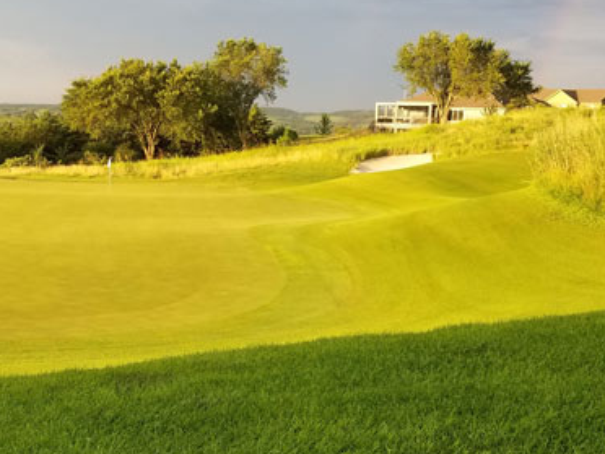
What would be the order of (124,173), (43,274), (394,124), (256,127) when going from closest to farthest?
(43,274)
(124,173)
(256,127)
(394,124)

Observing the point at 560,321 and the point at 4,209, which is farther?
the point at 4,209

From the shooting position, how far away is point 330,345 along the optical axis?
16.0 ft

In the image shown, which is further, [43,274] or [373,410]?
[43,274]

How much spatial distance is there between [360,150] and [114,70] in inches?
955

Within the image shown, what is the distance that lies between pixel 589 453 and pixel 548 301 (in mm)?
5192

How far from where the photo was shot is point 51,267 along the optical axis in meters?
8.87

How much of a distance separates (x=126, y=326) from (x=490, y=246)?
5763 millimetres

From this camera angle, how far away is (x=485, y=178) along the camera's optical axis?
63.8 ft

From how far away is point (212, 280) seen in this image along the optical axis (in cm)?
889

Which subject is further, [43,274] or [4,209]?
[4,209]

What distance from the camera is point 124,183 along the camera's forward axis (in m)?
24.4

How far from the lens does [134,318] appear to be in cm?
713

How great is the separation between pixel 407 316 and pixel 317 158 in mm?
20719

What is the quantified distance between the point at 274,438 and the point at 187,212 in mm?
12234

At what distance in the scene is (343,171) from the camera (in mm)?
26156

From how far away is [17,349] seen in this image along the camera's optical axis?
5918 mm

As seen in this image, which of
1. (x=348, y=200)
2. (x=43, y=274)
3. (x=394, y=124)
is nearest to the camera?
(x=43, y=274)

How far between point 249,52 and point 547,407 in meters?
54.1

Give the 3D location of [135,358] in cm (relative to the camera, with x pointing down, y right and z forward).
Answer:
(110, -139, 557)

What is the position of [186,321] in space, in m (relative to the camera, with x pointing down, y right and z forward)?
(1.01, -1.25, 7.19)

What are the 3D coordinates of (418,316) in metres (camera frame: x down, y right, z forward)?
(0.97, 1.22, 7.89)

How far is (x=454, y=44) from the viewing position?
61.9 metres
